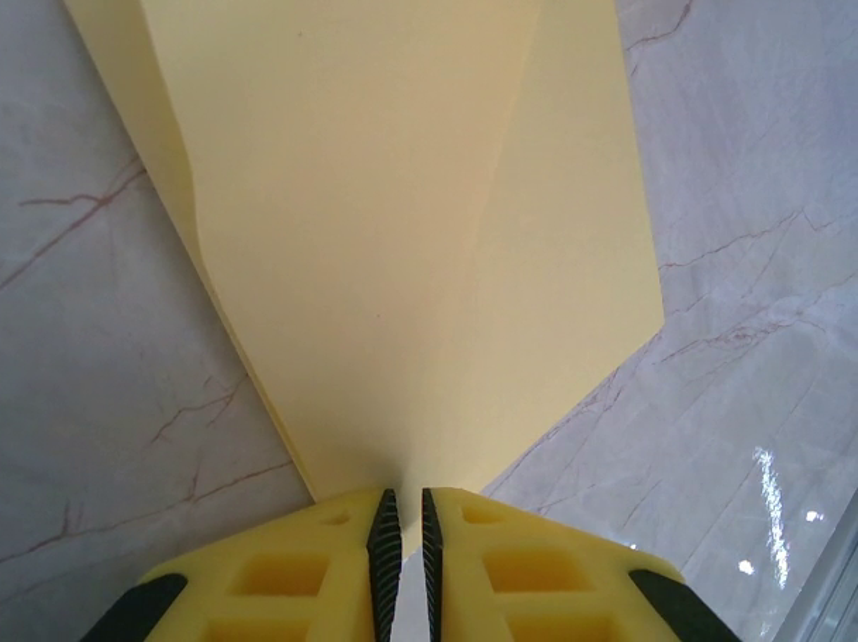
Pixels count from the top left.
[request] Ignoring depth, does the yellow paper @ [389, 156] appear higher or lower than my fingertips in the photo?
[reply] higher
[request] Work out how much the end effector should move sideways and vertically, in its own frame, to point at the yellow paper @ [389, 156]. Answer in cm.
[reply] left 0.2; up 5.6
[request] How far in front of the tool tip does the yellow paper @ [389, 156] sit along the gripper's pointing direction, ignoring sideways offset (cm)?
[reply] 1.7
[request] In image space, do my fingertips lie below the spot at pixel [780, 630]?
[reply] nope
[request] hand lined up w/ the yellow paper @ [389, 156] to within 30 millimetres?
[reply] nope
